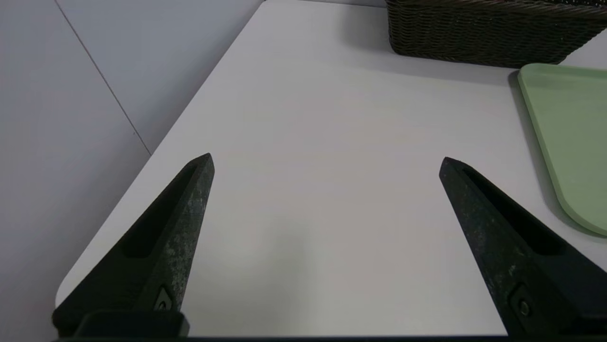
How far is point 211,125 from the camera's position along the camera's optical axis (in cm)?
37.3

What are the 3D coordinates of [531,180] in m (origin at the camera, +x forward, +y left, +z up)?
(0.313, -0.236, -0.008)

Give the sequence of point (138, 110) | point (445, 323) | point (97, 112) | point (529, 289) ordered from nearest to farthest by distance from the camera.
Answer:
point (529, 289)
point (445, 323)
point (97, 112)
point (138, 110)

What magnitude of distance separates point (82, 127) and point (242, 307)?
227 mm

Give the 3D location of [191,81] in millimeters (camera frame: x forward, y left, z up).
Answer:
(444, 163, 133)

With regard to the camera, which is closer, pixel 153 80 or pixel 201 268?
pixel 201 268

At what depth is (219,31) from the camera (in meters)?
0.486

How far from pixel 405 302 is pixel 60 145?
327 mm

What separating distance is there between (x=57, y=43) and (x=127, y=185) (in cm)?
16.3

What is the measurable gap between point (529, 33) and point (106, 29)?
48.6 cm

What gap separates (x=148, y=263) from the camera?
0.238ft

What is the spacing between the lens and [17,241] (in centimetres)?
25.3

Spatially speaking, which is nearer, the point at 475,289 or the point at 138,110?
the point at 475,289

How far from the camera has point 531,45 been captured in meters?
0.397

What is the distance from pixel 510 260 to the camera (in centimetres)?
8.0

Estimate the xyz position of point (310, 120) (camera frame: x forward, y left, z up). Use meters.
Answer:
(0.374, -0.009, 0.064)

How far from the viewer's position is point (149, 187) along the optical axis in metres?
0.316

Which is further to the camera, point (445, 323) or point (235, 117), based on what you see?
point (235, 117)

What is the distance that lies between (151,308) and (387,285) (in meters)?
0.215

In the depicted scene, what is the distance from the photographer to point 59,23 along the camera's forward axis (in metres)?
0.249

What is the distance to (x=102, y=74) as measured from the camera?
0.298 m

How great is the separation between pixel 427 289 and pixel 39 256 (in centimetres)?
34.1

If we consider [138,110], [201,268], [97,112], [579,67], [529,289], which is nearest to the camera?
[529,289]
